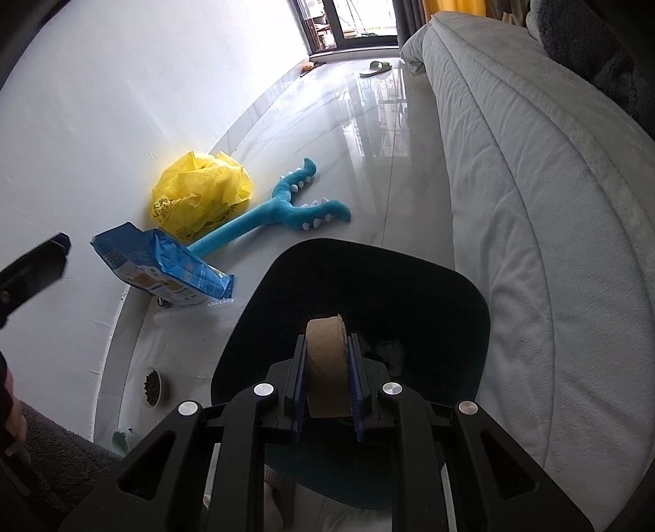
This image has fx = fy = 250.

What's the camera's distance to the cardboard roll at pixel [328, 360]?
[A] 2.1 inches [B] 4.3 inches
B
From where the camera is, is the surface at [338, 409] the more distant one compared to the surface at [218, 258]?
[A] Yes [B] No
B
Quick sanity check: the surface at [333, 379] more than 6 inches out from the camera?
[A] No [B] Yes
A
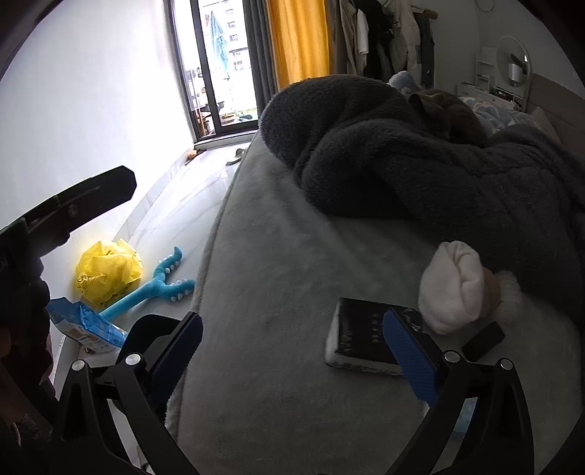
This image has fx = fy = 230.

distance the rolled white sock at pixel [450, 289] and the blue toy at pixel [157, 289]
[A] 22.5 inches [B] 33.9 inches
B
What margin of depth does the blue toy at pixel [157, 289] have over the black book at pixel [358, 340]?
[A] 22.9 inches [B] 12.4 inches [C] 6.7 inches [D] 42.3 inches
A
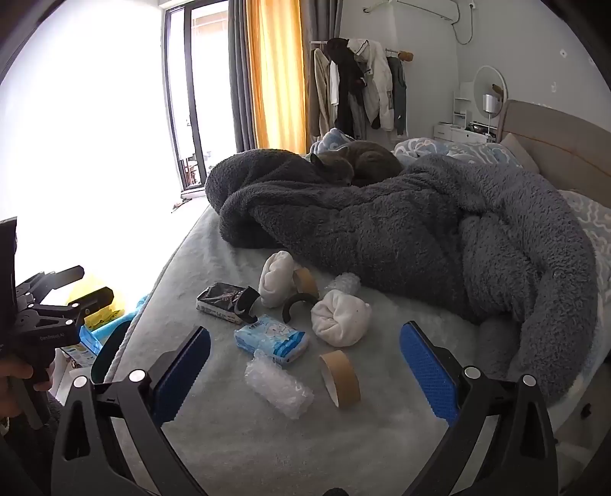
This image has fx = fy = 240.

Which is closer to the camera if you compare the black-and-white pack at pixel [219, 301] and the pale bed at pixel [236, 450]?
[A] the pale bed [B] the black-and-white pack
A
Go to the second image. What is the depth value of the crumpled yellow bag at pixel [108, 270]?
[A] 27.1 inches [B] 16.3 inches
A
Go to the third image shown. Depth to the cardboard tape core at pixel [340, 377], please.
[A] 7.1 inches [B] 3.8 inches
A
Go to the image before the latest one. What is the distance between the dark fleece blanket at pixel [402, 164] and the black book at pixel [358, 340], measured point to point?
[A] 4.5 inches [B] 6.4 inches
B
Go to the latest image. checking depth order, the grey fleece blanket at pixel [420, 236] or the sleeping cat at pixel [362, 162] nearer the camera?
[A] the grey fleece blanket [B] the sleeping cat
A
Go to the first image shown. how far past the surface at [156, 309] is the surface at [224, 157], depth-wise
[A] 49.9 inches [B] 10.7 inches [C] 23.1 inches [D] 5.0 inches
D
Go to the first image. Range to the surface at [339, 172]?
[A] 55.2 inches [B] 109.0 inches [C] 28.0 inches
C
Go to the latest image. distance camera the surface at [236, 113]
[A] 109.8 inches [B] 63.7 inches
B
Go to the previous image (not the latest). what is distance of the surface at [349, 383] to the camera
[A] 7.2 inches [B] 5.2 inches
B
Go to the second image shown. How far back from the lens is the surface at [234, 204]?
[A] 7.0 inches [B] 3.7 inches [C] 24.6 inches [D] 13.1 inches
D
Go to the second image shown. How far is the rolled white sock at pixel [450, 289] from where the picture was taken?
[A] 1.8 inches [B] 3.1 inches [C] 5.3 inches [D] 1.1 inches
C
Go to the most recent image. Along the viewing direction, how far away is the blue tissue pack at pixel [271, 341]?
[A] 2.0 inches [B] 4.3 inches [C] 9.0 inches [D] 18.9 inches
C
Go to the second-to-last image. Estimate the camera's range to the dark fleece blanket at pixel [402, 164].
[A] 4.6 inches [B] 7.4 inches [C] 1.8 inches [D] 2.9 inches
B
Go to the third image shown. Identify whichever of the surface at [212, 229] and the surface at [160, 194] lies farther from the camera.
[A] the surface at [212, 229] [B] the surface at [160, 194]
B
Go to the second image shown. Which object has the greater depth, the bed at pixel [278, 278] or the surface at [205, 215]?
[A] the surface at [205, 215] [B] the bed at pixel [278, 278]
A
